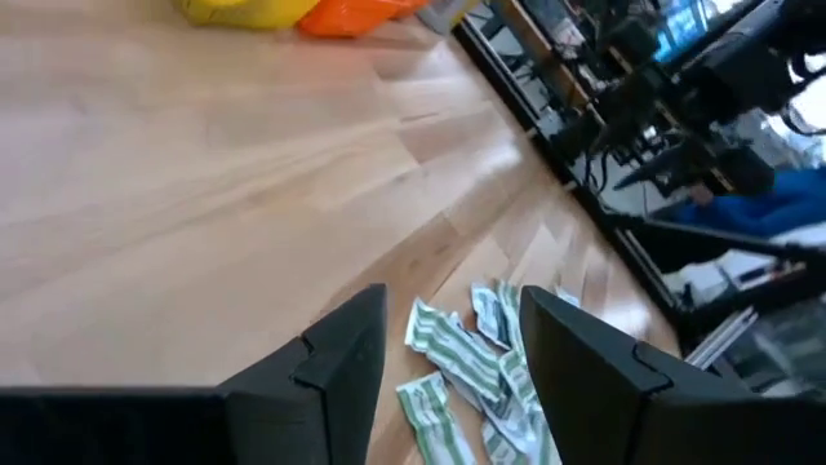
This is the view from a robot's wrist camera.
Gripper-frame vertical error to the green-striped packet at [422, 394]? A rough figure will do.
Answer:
down by 4 in
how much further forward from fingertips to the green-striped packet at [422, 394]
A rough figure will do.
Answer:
4 in
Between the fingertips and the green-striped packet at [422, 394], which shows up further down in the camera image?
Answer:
the green-striped packet at [422, 394]
